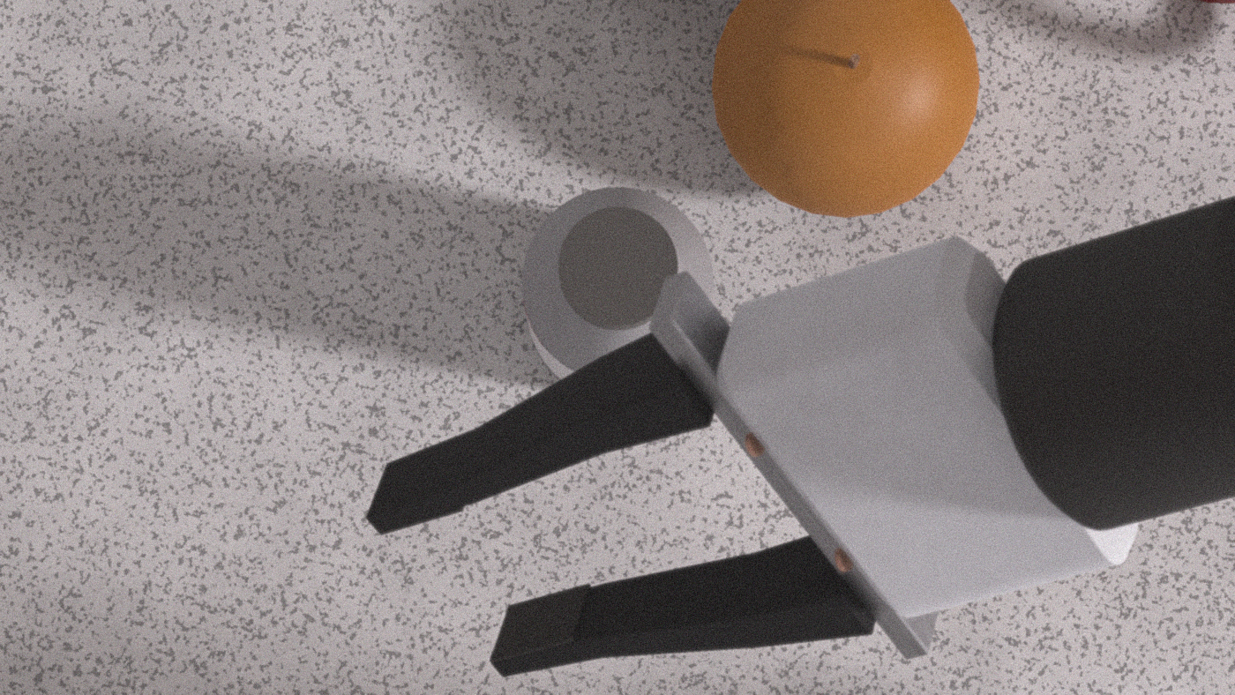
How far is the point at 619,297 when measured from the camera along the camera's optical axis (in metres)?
0.967

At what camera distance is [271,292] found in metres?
1.097

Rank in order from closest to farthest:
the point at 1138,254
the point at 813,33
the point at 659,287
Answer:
the point at 1138,254
the point at 659,287
the point at 813,33

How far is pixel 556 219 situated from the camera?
1.003 m

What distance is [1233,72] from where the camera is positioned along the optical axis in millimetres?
1103

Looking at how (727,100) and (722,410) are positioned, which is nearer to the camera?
(722,410)

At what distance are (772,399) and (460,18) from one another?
0.390 meters

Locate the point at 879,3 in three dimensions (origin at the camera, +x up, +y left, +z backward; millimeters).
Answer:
(93, -70, -1040)

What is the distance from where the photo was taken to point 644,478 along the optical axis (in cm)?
109.3

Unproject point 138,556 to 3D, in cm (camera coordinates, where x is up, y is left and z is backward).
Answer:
(-5.9, 13.5, -109.1)

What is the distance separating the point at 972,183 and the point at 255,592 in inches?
9.21

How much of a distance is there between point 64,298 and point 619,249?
0.204 meters

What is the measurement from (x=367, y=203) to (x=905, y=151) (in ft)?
0.524

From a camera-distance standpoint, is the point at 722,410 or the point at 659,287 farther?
the point at 659,287

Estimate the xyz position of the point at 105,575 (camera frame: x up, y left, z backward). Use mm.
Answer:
(-64, 144, -1090)

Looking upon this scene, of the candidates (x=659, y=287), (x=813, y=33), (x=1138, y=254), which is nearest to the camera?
(x=1138, y=254)

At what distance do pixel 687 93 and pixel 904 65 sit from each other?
0.286ft

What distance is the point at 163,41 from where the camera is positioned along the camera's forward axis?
3.619 ft

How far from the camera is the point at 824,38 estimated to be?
3.400ft

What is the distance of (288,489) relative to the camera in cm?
109.2

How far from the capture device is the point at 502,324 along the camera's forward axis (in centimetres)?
109.7

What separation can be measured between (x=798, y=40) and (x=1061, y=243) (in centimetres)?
11.2
